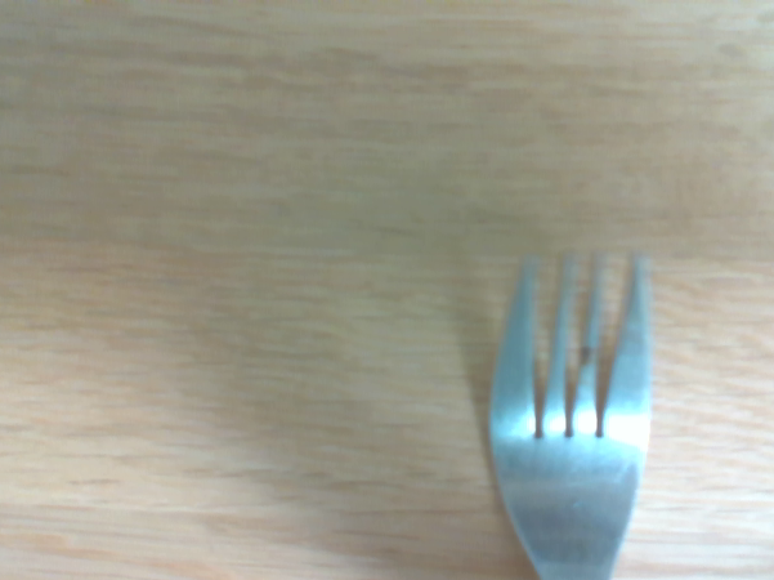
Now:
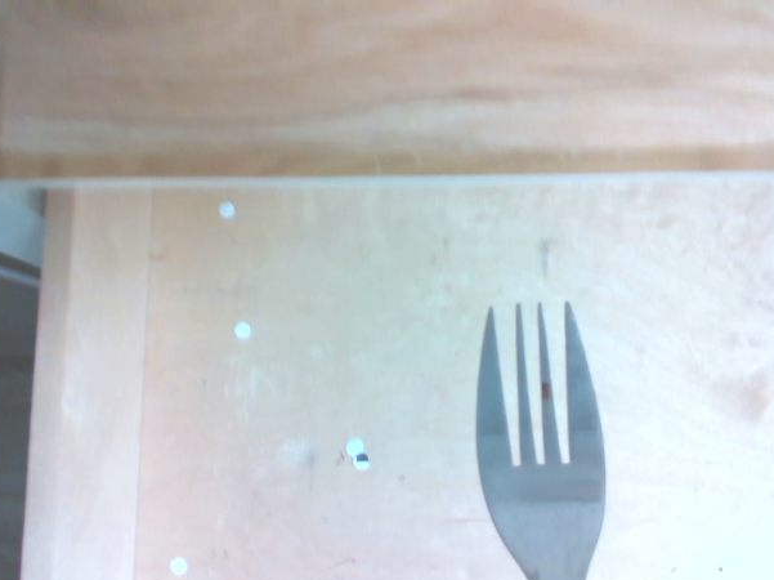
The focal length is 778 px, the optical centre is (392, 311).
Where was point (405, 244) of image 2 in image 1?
out of view
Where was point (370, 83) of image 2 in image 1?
out of view
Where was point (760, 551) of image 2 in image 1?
out of view
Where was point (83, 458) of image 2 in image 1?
out of view
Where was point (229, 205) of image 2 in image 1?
out of view
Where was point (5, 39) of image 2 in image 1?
out of view
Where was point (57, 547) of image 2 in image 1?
out of view
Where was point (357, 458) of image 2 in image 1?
out of view
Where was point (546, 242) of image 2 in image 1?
out of view
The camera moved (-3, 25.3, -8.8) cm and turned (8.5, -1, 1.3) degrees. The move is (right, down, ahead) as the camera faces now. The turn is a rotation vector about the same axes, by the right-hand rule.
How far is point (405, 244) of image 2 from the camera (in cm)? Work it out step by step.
Same point in image 1: out of view, so can't triangulate
Depth ~ 40.5 cm
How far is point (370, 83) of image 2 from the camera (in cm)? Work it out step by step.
Same point in image 1: out of view, so can't triangulate
Depth ~ 21.5 cm
